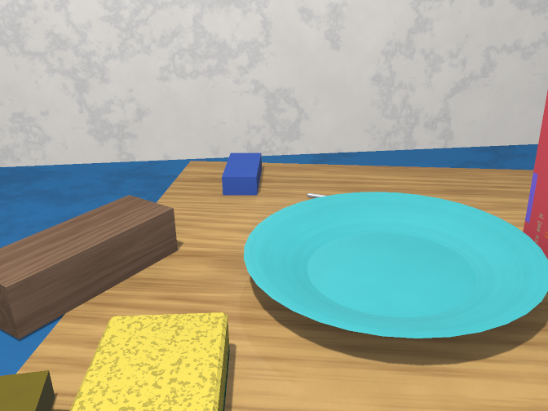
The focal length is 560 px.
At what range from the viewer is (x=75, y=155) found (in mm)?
876

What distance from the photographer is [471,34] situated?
852mm

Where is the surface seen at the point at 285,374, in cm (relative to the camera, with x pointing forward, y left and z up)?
(31.7, -0.7, -9.6)

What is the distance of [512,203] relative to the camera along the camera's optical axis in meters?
0.530

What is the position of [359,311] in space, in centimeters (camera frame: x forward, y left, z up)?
(36.5, -5.6, -6.9)

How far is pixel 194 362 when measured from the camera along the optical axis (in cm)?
28.6

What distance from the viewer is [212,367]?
28.3 centimetres

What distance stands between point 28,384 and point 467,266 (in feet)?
0.985

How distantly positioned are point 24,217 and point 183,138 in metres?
0.380

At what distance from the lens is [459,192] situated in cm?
55.9

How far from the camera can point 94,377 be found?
278 mm

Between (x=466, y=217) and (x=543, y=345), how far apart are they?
5.85 inches

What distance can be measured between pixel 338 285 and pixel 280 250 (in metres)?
0.057

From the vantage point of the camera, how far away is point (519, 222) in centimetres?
49.1

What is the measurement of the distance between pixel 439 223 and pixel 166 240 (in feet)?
0.738

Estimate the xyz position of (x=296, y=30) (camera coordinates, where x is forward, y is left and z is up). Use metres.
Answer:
(0.829, -0.033, 0.259)

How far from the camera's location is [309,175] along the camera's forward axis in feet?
2.001
